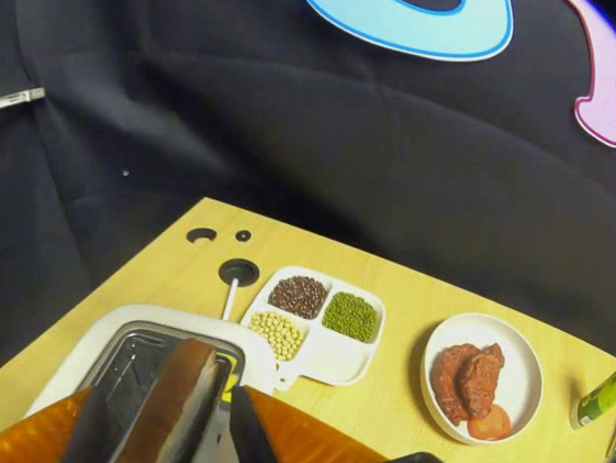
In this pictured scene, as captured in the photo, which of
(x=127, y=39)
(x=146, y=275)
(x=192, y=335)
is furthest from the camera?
(x=127, y=39)

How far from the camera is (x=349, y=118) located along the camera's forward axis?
1.624ft

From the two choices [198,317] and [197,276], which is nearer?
[198,317]

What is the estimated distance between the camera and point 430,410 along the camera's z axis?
13.25 inches

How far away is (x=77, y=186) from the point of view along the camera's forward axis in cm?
67.1

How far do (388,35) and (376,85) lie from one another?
8.5 cm

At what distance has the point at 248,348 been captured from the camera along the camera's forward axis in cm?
19.4

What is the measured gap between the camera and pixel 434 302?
492 millimetres

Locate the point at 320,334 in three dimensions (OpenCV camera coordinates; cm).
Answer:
(1.9, 13.0, 39.2)

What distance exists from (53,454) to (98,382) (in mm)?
98

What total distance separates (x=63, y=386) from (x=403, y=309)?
1.368 feet

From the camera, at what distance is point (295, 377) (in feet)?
1.125

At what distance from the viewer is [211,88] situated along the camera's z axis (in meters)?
0.523

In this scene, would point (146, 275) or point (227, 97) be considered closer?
point (146, 275)

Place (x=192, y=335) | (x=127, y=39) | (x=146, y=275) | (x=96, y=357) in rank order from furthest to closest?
(x=127, y=39), (x=146, y=275), (x=192, y=335), (x=96, y=357)

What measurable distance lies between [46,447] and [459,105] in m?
0.536

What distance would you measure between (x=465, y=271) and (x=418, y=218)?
0.438 feet

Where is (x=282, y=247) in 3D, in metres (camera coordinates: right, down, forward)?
(-0.037, 0.028, 0.538)

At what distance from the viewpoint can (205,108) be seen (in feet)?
1.806

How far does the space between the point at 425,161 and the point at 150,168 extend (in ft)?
1.692

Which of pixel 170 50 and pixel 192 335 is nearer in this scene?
pixel 192 335

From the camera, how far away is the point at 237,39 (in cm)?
45.9

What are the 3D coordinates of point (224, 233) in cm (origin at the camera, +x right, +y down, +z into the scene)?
(-12.9, 0.4, 54.8)
